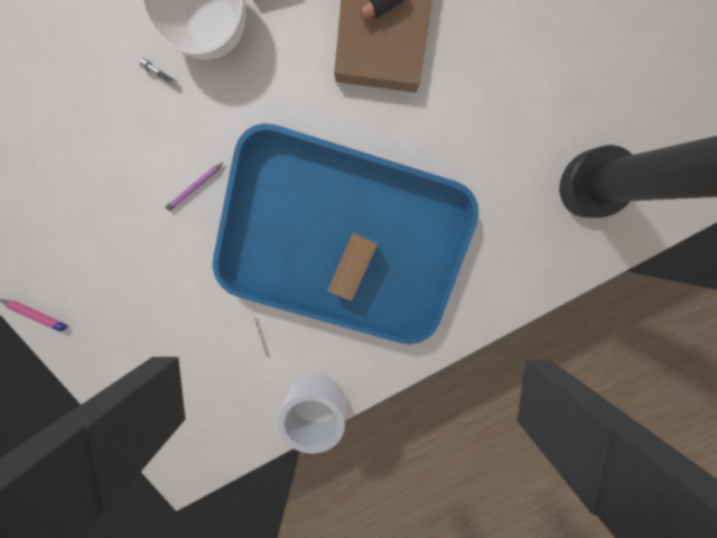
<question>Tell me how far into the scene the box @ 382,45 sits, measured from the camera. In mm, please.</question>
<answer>around 314mm</answer>
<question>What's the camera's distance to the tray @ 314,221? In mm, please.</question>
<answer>around 371mm</answer>
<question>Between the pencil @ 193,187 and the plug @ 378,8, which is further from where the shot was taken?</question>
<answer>the pencil</answer>
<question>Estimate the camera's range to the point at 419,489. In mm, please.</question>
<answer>around 547mm</answer>
